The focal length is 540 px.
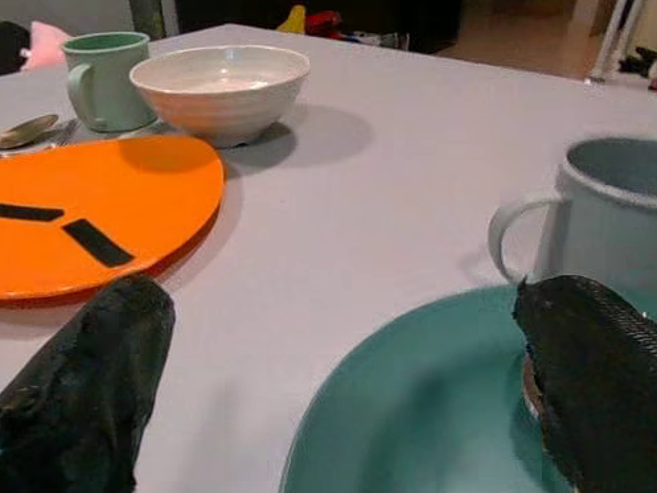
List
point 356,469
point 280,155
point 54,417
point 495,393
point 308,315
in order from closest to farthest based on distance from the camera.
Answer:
point 54,417, point 356,469, point 495,393, point 308,315, point 280,155

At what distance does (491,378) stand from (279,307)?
113 mm

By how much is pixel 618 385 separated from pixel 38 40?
1.118m

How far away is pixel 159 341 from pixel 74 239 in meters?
0.273

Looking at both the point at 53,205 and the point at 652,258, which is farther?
the point at 53,205

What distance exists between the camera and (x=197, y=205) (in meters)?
0.359

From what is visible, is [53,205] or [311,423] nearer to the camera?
[311,423]

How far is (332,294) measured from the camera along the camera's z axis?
296mm

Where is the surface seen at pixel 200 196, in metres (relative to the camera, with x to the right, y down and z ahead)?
(-0.090, -0.035, 0.370)

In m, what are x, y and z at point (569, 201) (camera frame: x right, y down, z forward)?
(0.109, -0.020, 0.245)

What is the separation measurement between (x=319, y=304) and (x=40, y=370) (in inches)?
8.81

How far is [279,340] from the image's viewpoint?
265 mm

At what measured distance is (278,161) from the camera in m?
0.444

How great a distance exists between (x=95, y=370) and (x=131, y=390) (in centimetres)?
1.1

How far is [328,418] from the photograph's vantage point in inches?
7.53

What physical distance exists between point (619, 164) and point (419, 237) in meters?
0.118

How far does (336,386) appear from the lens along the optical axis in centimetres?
20.2

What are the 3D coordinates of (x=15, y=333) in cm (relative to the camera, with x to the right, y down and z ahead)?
(-16.1, 4.5, 26.7)

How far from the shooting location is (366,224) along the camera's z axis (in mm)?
360

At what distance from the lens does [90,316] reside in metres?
0.078

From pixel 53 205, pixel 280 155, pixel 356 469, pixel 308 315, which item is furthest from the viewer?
pixel 280 155

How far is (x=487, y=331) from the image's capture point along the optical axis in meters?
0.238

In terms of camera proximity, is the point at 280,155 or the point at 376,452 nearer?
the point at 376,452
